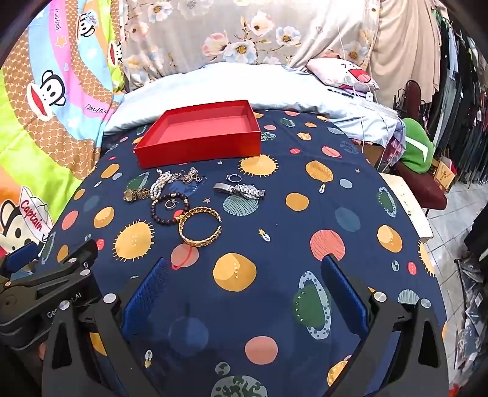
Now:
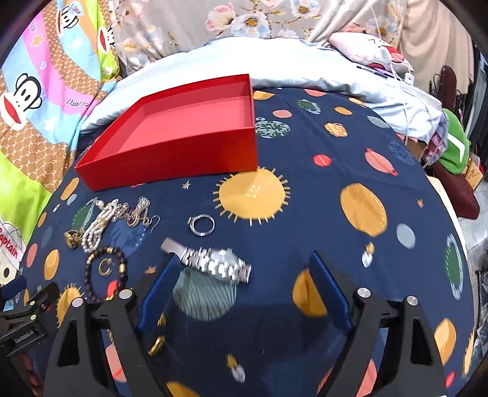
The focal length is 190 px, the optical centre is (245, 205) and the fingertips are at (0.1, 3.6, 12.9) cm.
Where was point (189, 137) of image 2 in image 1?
[217, 135]
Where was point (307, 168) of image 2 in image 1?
[287, 154]
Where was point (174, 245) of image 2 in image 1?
[223, 184]
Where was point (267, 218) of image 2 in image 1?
[268, 174]
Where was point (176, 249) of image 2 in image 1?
[224, 186]
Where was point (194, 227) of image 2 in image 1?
[230, 179]
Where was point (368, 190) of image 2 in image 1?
[322, 163]
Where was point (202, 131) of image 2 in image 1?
[224, 133]
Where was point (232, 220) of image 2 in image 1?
[250, 176]
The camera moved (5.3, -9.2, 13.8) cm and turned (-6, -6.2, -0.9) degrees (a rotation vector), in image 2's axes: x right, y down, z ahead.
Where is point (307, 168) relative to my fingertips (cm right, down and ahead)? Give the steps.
In image 1: (287, 154)
Lens distortion: small
Corrected for the turn = (287, 154) rotated by (6, 6.2, 0.9) degrees = (312, 131)
Shift in y = 131 - 168 = -37 px
Pixels from centre = 131 - 205 = -74 px
Depth = (focal length · move down - pixels from centre · move ahead) / shift = (190 · (-9.2) - (-74) · 13.8) / (-37) = (-1748 - (-1021.2)) / (-37) = -726.8 / (-37) = 19.6 cm
Right of the camera ≈ 6.9 cm
Down from the camera ≈ -4.1 cm
Offset = (right, down, depth) - fingertips = (6.9, -4.1, 19.6) - (0.1, 3.6, 12.9) = (6.8, -7.7, 6.7) cm
If I closed now, would that point be between the fingertips? no
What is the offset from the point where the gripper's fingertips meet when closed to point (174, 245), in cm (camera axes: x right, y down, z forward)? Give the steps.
In image 1: (223, 184)
Lens distortion: small
Corrected for the turn = (223, 184) rotated by (6, 6.2, 0.9) degrees = (244, 164)
Shift in y = 164 - 245 = -81 px
Pixels from centre = 164 - 205 = -41 px
Depth = (focal length · move down - pixels from centre · move ahead) / shift = (190 · (-9.2) - (-41) · 13.8) / (-81) = (-1748 - (-565.8)) / (-81) = -1182.2 / (-81) = 14.6 cm
Right of the camera ≈ -5.8 cm
Down from the camera ≈ 3.3 cm
Offset = (right, down, depth) - fingertips = (-5.8, 3.3, 14.6) - (0.1, 3.6, 12.9) = (-5.9, -0.3, 1.7) cm
If I closed now, would that point be between the fingertips? no
